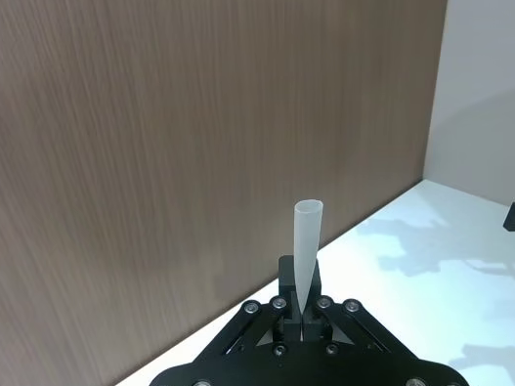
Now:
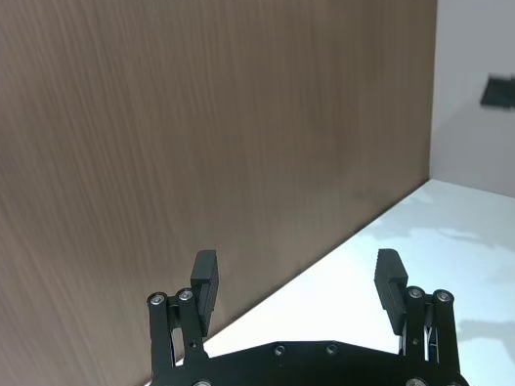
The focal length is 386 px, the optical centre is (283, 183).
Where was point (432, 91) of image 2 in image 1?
[434, 93]
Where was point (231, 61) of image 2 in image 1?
[239, 57]
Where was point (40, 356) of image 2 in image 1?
[34, 344]
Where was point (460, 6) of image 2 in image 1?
[470, 10]
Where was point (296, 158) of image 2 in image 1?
[296, 156]
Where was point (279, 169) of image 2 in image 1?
[279, 166]
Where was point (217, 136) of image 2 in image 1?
[220, 132]
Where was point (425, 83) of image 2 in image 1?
[428, 85]
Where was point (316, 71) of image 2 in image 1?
[322, 70]
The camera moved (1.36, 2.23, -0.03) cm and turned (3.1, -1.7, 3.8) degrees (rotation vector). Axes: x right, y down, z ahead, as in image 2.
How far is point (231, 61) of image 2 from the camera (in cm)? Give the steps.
In image 1: (239, 57)
Lens distortion: small
Without the rotation = (239, 57) rotated by (-3.1, 1.7, -3.8) degrees = (244, 83)
Shift in y = 83 - 61 = 22 px
Pixels from centre = 83 - 183 = -100 px
Depth = (focal length × move down - pixels from centre × move ahead) / shift = (386 × 2.23 - (-100) × (-0.03)) / 22 = (860.78 - 3) / 22 = 857.78 / 22 = 39.0 cm
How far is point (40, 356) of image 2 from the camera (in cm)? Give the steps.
In image 1: (34, 344)
Lens distortion: small
Without the rotation = (34, 344) rotated by (-3.1, 1.7, -3.8) degrees = (56, 382)
Shift in y = 382 - 356 = 26 px
Pixels from centre = 382 - 183 = 199 px
Depth = (focal length × move down - pixels from centre × move ahead) / shift = (386 × 2.23 - 199 × (-0.03)) / 26 = (860.78 - (-5.97)) / 26 = 866.75 / 26 = 33.3 cm
